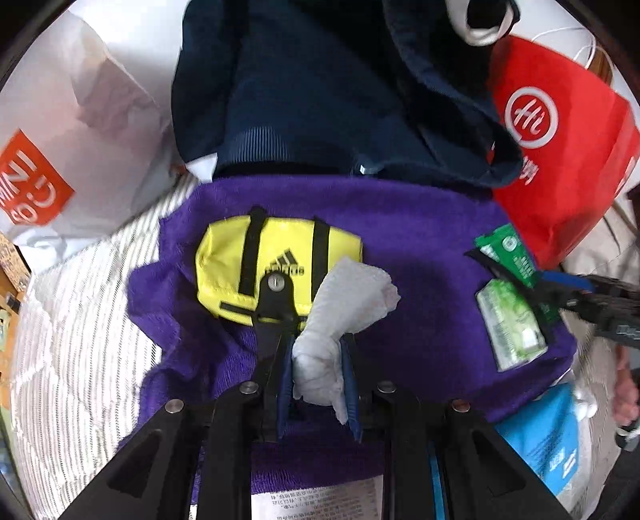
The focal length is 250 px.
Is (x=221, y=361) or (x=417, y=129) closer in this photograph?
(x=221, y=361)

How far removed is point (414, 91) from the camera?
18.9 centimetres

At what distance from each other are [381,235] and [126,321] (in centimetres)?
22.5

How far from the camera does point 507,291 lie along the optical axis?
0.542 ft

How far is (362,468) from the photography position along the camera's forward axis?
4.26 inches

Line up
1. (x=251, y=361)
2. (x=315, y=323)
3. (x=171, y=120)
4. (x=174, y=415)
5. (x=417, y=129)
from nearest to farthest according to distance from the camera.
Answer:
(x=174, y=415), (x=315, y=323), (x=251, y=361), (x=171, y=120), (x=417, y=129)

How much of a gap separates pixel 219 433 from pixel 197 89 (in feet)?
0.865

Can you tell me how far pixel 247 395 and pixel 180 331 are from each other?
0.057m

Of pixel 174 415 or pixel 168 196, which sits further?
pixel 168 196

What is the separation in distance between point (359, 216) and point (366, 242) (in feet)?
0.085

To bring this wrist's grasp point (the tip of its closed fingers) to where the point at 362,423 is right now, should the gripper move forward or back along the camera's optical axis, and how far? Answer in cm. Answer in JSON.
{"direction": "back", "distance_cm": 6.7}

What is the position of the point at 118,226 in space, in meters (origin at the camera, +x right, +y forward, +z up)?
(-0.200, 0.185, 0.052)

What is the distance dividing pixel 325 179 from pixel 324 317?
0.418ft

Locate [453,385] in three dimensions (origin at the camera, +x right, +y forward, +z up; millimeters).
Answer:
(97, 143, -77)

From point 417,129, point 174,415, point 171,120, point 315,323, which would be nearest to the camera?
point 174,415

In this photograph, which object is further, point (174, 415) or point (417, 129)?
point (417, 129)

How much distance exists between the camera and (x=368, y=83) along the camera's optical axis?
195 millimetres

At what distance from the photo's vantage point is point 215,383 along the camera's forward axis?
127 mm

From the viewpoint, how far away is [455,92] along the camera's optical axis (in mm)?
148

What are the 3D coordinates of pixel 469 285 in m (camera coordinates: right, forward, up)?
(0.141, 0.195, -0.007)

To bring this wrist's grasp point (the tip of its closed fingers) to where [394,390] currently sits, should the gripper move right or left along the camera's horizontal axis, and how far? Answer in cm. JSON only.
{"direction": "right", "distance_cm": 2.6}

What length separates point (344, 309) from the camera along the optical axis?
11.9cm

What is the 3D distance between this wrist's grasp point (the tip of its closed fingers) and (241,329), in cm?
5.0

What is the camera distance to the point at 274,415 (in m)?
0.066

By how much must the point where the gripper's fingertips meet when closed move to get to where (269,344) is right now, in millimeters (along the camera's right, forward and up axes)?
(-26, 6, -4)

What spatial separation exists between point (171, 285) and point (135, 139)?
153 mm

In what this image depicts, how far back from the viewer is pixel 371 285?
0.127 meters
